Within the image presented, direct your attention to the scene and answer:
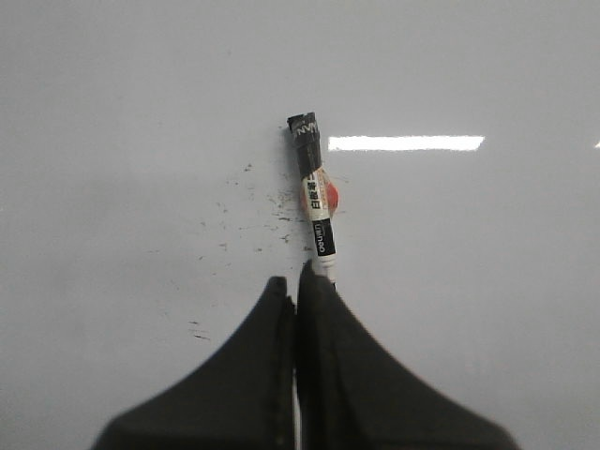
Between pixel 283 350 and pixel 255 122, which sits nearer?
pixel 283 350

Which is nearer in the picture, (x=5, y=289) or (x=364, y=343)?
(x=364, y=343)

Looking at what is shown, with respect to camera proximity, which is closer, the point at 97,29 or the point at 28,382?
the point at 97,29

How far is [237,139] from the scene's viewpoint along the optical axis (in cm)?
36.6

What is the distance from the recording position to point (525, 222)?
0.374 m

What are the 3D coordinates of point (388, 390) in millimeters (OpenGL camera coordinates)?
(13, -28, -69)

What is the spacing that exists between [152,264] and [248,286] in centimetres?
8.0

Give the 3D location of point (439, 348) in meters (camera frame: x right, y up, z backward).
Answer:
(0.115, -0.120, -0.384)

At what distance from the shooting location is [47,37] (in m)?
0.354

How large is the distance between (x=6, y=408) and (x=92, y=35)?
12.32 inches

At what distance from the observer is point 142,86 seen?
35.9 cm

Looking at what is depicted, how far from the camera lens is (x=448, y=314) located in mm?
381

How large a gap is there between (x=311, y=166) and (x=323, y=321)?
253mm

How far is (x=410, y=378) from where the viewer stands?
7.5 centimetres

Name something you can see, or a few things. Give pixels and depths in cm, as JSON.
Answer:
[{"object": "marker", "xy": [314, 197], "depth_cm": 34.5}, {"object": "whiteboard", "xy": [113, 112], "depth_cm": 36.1}]

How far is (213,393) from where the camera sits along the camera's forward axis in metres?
0.066

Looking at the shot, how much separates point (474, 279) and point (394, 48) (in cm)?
19.7

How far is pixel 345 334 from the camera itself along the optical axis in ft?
0.292
